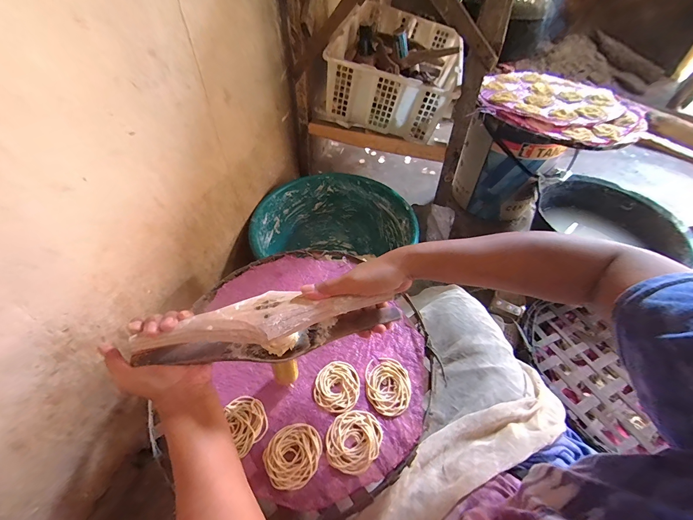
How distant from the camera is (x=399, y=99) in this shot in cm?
83.7

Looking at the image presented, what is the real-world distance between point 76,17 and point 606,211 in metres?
1.380

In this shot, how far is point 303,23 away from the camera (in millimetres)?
805

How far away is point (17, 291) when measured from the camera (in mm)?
358

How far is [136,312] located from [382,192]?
69.3 centimetres

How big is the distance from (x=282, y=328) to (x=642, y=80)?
263.9 cm

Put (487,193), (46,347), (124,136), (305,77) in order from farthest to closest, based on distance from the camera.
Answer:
(487,193), (305,77), (124,136), (46,347)

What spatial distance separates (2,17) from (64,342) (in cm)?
36.9

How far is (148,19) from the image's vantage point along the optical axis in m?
0.457

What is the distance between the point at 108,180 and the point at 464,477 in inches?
24.76

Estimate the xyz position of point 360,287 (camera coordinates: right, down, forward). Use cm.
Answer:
(1.6, 3.2, 36.4)

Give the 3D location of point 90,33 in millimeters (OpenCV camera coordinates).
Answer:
(-314, -277, 384)

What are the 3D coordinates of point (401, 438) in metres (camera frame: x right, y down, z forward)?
(0.074, 0.238, 0.418)

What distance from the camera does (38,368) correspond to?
1.314 feet

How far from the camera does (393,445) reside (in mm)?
413

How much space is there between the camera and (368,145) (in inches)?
39.01

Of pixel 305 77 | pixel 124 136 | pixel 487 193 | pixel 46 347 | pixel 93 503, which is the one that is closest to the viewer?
pixel 46 347

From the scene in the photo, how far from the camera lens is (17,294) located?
0.358 m

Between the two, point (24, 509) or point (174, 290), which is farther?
point (174, 290)

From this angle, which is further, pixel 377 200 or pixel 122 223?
pixel 377 200

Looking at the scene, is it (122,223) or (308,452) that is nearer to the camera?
(308,452)

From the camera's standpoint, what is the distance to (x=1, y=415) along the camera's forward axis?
0.373 m

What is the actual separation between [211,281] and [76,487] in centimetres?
40.1
